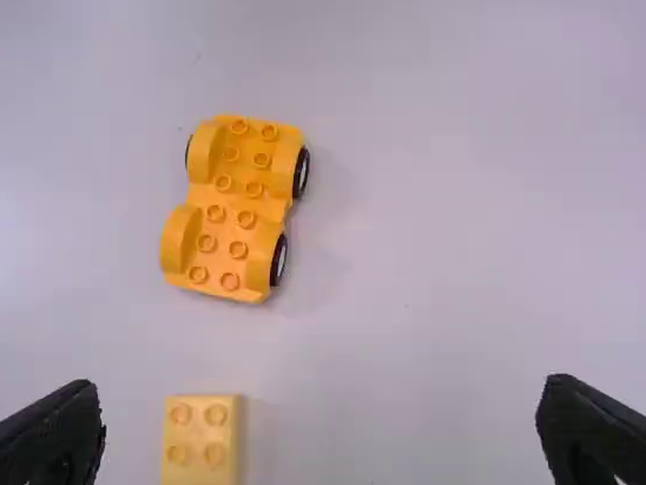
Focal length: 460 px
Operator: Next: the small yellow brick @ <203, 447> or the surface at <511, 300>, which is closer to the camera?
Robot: The small yellow brick @ <203, 447>, I think.
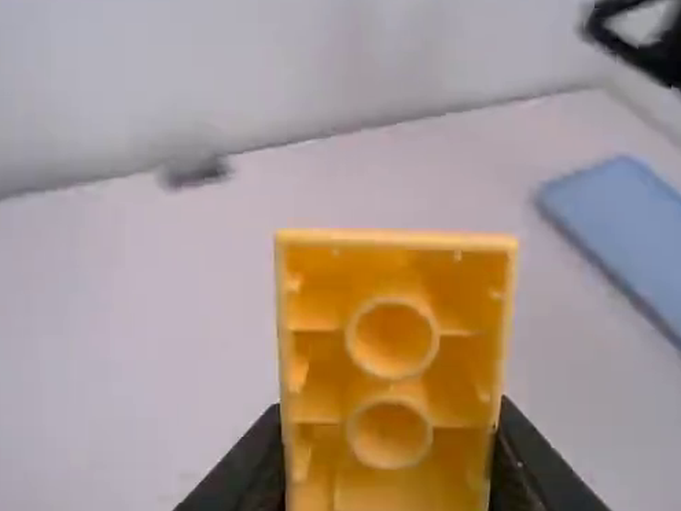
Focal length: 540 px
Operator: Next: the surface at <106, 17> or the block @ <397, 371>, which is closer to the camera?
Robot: The block @ <397, 371>, I think.
